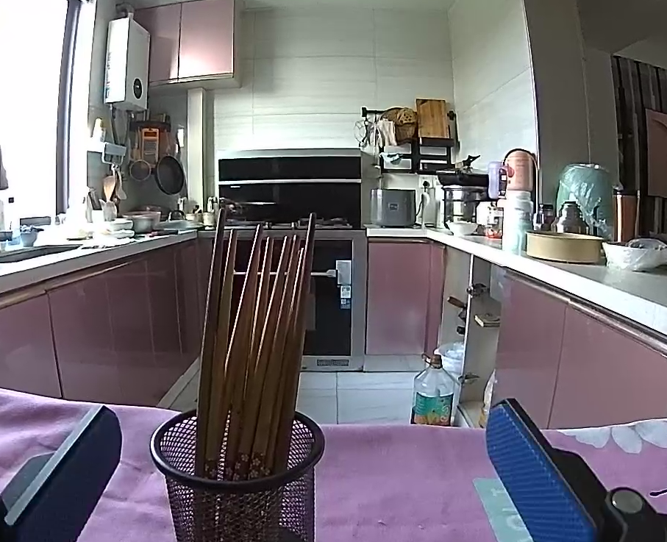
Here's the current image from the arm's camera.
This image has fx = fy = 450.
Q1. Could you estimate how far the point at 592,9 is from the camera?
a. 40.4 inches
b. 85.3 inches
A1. b.

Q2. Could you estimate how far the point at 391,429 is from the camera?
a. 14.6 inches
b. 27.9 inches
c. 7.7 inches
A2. a.

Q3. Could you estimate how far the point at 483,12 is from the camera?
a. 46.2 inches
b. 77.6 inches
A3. b.

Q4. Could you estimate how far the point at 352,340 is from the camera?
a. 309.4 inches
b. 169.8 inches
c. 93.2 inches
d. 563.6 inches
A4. c.

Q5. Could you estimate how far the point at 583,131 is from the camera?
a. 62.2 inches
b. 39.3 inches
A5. a.

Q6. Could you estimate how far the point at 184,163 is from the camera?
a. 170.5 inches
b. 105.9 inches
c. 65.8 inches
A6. b.

